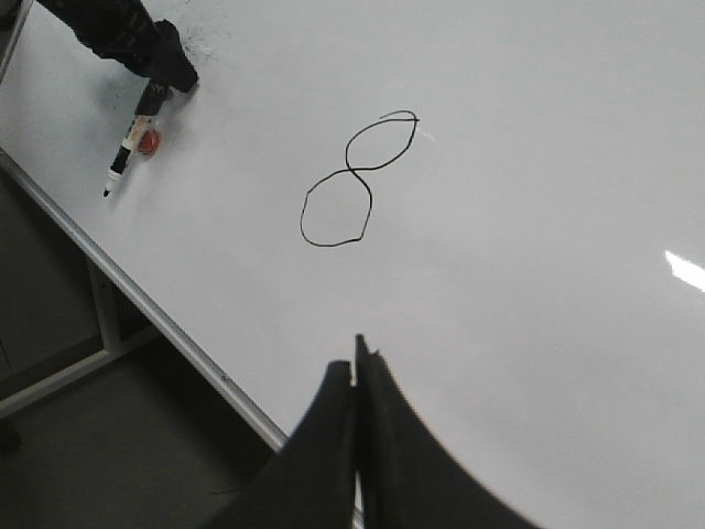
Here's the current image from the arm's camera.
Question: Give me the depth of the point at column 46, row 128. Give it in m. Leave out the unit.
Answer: 0.71

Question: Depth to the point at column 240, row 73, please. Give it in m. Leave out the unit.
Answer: 0.53

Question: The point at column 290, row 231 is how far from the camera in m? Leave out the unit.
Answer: 0.48

